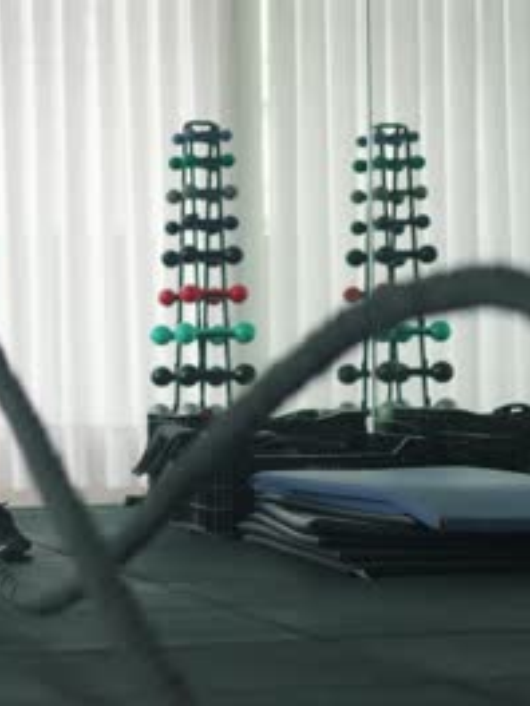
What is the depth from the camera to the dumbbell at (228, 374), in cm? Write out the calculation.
Edge pixels: (202, 375), (256, 374)
Actual span parallel to the image plane: about 14.0 cm
Span in pixels = sqrt((256 - 202)^2 + (375 - 374)^2) = 54 px
Focal length: about 1660 px
Distance = focal length * actual span / span in pixels = 1660 * 14.0 / 54 = 430.4 cm
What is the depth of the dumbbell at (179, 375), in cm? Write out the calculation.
Edge pixels: (150, 375), (202, 374)
Actual span parallel to the image plane: about 13.6 cm
Span in pixels = sqrt((202 - 150)^2 + (375 - 374)^2) = 52 px
Distance = focal length * actual span / span in pixels = 1660 * 13.6 / 52 = 434.2 cm
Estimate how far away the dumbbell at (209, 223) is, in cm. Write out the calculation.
Edge pixels: (179, 223), (239, 224)
Actual span parallel to the image plane: about 15.9 cm
Span in pixels = sqrt((239 - 179)^2 + (224 - 223)^2) = 60 px
Distance = focal length * actual span / span in pixels = 1660 * 15.9 / 60 = 439.9 cm
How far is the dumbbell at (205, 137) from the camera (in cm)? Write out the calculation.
Edge pixels: (172, 138), (232, 136)
Actual span parallel to the image plane: about 16.0 cm
Span in pixels = sqrt((232 - 172)^2 + (138 - 136)^2) = 60 px
Distance = focal length * actual span / span in pixels = 1660 * 16.0 / 60 = 442.7 cm
